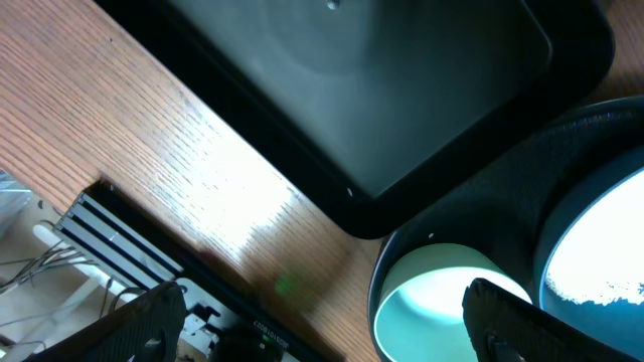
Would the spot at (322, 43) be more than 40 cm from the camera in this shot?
no

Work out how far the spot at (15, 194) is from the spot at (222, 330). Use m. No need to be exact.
It comes to 1.35 m.

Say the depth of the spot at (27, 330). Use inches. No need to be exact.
45 in or so.

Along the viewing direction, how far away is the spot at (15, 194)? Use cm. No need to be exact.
Close to 117 cm.

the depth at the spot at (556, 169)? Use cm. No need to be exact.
About 23 cm from the camera.

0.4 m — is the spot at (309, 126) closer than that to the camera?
yes

